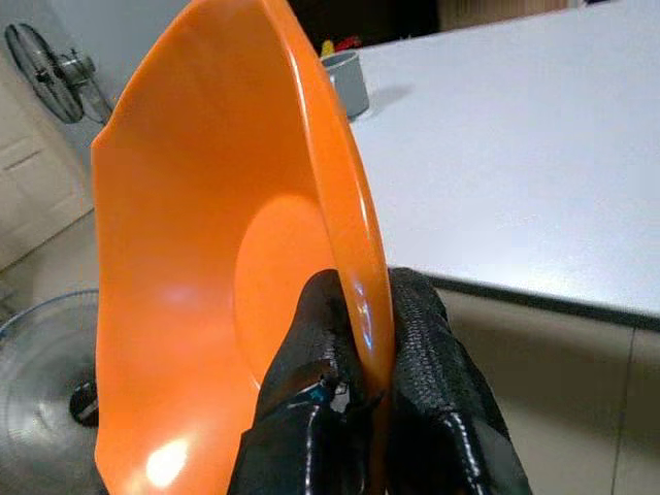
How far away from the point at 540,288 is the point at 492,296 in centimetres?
3.0

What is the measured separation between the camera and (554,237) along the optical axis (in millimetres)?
288

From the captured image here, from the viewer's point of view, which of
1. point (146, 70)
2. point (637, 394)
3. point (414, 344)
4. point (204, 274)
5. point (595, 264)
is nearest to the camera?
point (414, 344)

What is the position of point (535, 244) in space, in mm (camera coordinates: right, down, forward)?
(141, -1, 288)

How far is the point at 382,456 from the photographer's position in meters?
0.07

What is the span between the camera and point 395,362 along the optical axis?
65 mm

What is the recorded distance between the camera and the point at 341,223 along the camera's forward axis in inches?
2.62

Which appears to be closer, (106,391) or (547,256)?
(106,391)

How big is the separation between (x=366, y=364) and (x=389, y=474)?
0.055ft

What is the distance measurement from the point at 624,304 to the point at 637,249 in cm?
4.8

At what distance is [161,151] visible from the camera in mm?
179

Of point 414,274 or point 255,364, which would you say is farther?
point 255,364

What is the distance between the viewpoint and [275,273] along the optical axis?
16.2 cm

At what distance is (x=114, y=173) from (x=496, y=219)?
0.26 metres

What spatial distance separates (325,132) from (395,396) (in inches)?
1.69

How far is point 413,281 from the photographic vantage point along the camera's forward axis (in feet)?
0.26

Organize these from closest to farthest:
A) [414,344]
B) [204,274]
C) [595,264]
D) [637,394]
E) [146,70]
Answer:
[414,344] → [146,70] → [204,274] → [595,264] → [637,394]

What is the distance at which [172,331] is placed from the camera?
0.644 feet

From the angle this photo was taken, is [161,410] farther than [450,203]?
No

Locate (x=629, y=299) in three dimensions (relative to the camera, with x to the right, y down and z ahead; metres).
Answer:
(0.164, 0.029, 0.230)

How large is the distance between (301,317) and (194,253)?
13.5cm

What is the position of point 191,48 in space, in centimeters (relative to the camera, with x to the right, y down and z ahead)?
(-4.4, -6.3, 13.3)

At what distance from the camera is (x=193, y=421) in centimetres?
18.2
